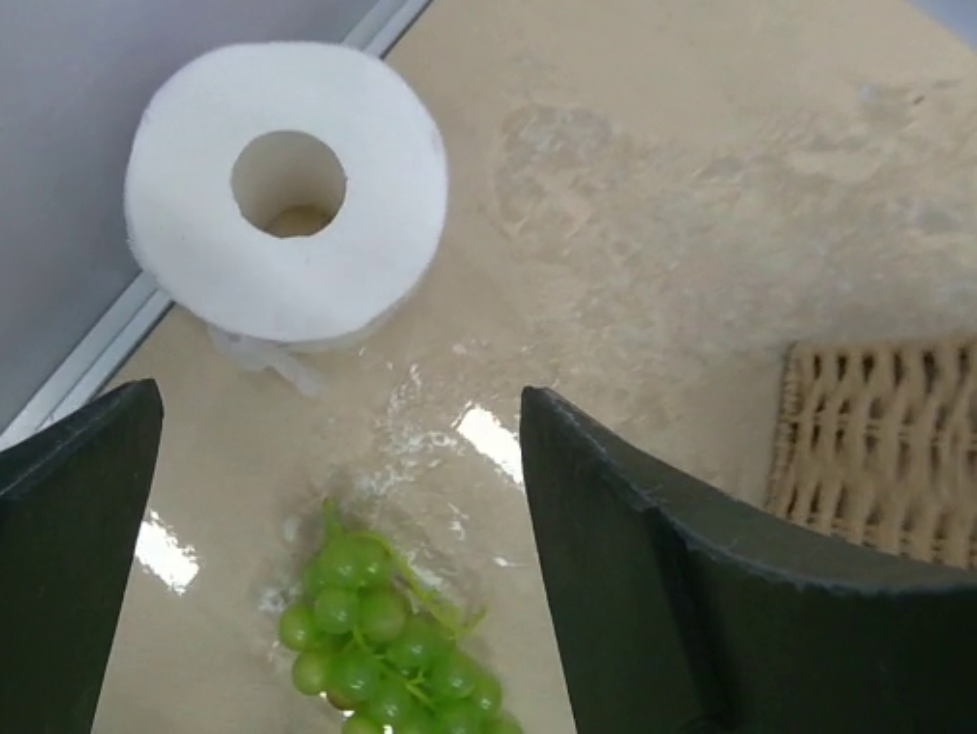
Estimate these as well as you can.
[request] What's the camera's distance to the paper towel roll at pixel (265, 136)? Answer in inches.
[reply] 10.2
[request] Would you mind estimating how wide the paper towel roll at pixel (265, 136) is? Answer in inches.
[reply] 4.2
